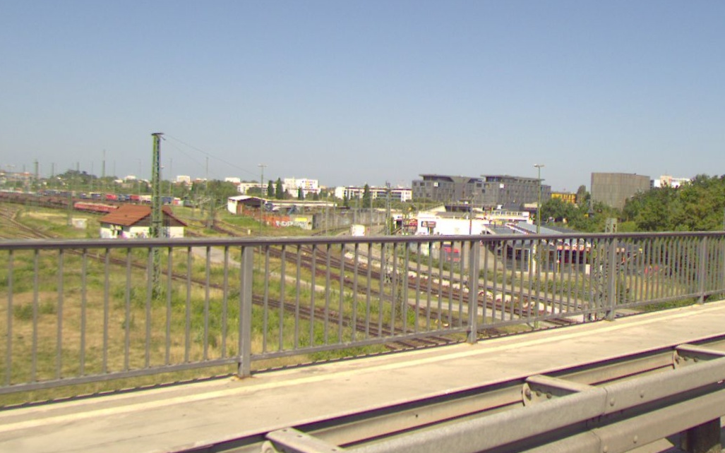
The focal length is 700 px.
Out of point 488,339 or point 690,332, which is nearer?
point 690,332

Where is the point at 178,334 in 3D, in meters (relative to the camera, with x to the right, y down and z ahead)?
(-12.23, 6.98, 48.03)

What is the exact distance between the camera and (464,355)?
1787 inches

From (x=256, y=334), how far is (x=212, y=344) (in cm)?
415

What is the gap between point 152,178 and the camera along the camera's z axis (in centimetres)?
6081

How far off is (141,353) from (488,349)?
22139mm

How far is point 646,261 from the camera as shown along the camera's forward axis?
846cm

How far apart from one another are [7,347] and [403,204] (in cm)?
2879

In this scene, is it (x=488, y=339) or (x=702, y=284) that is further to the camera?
(x=488, y=339)

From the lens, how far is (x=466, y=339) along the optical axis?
5035 cm

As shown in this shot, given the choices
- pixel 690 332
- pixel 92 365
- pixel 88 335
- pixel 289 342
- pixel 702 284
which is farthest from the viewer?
pixel 88 335

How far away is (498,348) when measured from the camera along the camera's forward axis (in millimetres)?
47749

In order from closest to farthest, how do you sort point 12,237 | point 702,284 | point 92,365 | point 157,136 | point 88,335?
point 12,237
point 702,284
point 92,365
point 88,335
point 157,136

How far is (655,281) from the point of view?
853cm

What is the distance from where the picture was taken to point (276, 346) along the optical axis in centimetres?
4333

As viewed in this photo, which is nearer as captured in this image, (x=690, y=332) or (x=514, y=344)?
(x=690, y=332)

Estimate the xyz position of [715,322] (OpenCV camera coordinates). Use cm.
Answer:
(418, 110, 801)

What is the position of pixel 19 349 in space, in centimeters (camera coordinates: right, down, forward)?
(-2034, 704, 4349)

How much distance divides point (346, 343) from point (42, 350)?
18.1 m

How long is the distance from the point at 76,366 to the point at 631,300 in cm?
3668

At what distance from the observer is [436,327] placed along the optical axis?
53811mm

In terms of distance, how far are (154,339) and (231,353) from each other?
7905 millimetres

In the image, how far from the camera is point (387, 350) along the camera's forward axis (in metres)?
44.9
